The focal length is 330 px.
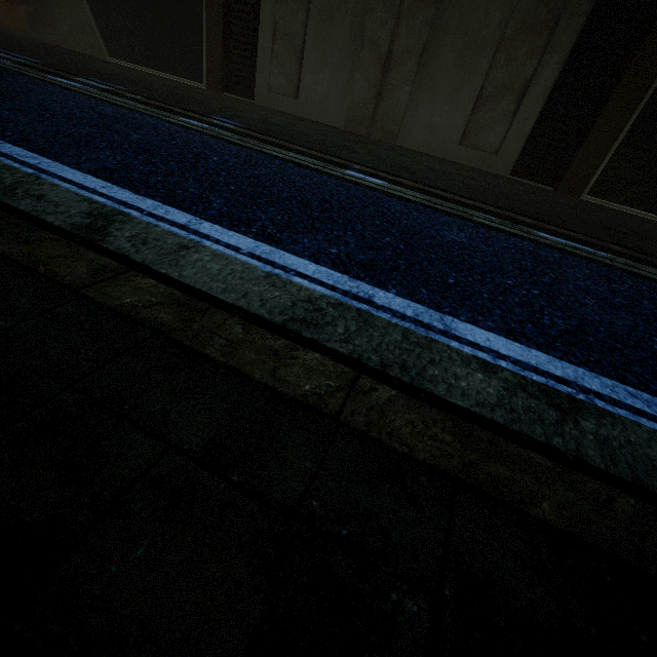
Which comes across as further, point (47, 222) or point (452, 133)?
point (452, 133)

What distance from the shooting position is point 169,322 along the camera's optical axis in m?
1.39

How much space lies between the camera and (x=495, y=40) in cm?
747

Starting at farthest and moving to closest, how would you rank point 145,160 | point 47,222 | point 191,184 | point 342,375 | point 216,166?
point 216,166 → point 145,160 → point 191,184 → point 47,222 → point 342,375

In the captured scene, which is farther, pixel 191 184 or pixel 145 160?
pixel 145 160

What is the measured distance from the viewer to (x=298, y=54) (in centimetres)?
907

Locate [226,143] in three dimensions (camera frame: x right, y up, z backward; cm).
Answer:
(-146, 266, -471)

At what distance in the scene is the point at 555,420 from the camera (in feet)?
4.82

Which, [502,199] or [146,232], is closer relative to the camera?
[146,232]

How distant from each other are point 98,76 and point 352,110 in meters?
6.09

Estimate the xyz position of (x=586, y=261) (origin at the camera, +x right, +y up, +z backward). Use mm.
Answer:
(2924, 762, -3721)

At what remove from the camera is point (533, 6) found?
697 cm

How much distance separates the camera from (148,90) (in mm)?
7133

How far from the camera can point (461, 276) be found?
2.56 meters

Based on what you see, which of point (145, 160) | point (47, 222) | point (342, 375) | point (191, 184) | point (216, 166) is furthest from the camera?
point (216, 166)

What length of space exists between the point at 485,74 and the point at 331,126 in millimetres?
3973

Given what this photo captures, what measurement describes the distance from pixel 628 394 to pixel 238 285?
2.16 metres

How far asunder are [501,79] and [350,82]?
377cm

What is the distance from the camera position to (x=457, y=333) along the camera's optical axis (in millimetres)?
1867

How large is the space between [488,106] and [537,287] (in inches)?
302

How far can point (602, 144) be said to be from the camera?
7609mm

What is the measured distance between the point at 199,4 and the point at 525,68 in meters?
9.13

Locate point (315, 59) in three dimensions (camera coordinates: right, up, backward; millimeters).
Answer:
(-352, 7383, -9000)
